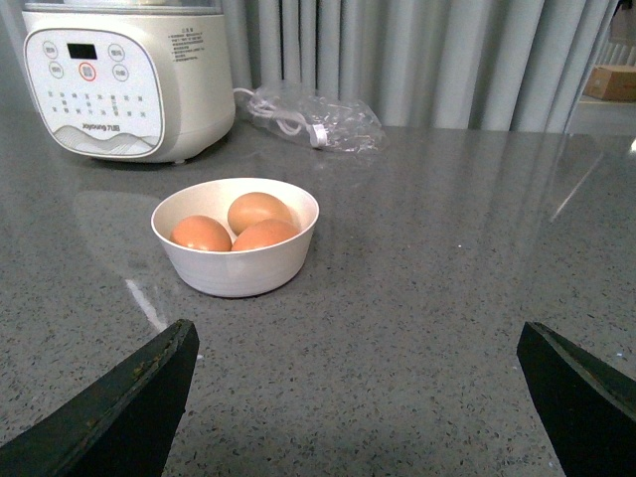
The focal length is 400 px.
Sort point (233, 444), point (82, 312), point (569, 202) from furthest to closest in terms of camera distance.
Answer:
point (569, 202) → point (82, 312) → point (233, 444)

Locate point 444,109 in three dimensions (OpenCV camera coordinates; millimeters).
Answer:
(217, -231, 681)

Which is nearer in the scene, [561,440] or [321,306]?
[561,440]

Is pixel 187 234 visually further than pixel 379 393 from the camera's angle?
Yes

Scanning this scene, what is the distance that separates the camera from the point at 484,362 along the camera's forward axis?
0.757 feet

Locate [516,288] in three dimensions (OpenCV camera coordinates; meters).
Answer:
(0.147, 0.034, 0.293)

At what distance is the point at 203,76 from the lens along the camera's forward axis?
45.8 centimetres

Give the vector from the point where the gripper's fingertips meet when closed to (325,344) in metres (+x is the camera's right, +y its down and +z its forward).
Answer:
(-0.004, 0.039, 0.140)

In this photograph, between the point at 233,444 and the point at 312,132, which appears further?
the point at 312,132

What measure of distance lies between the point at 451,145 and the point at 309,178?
0.840 ft

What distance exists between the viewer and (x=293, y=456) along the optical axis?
18.1cm

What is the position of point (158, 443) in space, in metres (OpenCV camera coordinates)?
(-0.034, 0.042, 0.082)

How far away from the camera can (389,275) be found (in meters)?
0.303

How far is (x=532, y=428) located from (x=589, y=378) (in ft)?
0.474

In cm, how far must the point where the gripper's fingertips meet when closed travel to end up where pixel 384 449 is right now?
11.5

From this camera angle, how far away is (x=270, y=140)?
59.1 cm

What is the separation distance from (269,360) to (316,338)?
3.2 cm

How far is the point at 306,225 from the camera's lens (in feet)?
1.000

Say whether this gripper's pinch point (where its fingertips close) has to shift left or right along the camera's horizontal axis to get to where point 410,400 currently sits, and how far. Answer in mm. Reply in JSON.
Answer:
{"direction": "right", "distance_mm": 41}

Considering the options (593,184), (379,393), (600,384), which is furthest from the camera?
(593,184)

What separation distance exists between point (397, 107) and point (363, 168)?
23.9 cm

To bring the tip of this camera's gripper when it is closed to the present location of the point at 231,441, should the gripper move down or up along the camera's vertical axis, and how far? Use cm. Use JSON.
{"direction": "down", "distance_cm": 7.2}

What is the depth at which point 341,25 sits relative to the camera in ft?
2.003

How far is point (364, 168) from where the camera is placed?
50.4 cm

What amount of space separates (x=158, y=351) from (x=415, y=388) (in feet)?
0.548

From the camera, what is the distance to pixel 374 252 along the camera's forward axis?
1.085ft

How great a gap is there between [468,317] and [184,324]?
21.7 cm
